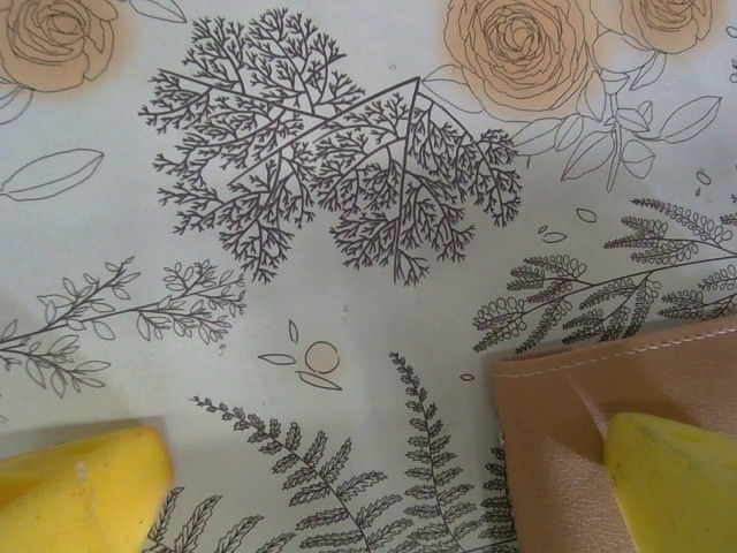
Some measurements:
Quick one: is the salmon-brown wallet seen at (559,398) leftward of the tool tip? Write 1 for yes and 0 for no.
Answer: 0
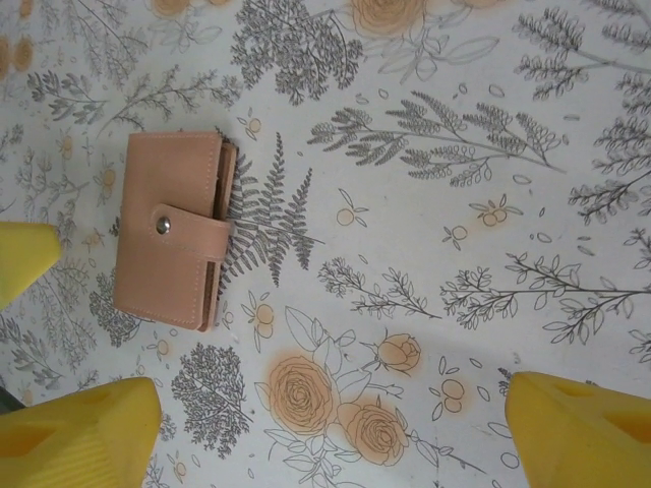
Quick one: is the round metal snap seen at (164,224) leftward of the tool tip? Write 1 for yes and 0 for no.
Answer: 1
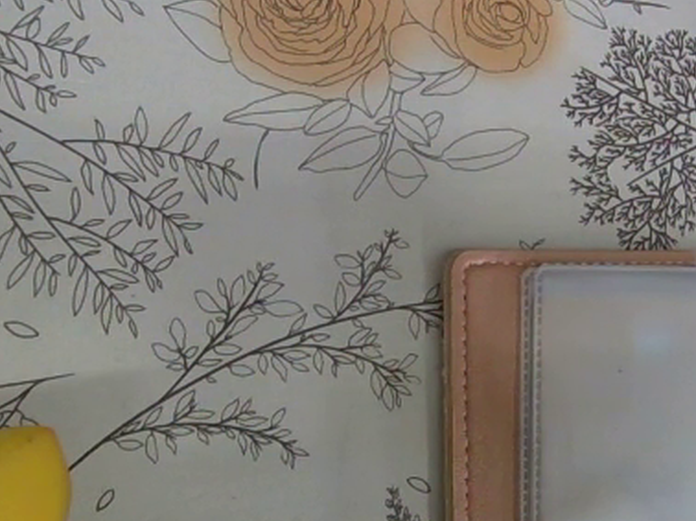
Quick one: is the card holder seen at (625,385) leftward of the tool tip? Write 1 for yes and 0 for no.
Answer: 0
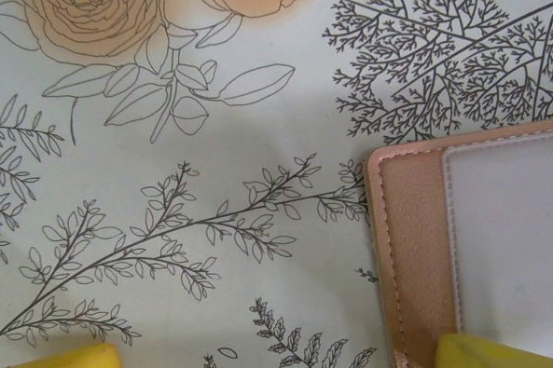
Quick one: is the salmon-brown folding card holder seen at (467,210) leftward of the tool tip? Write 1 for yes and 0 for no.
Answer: 0
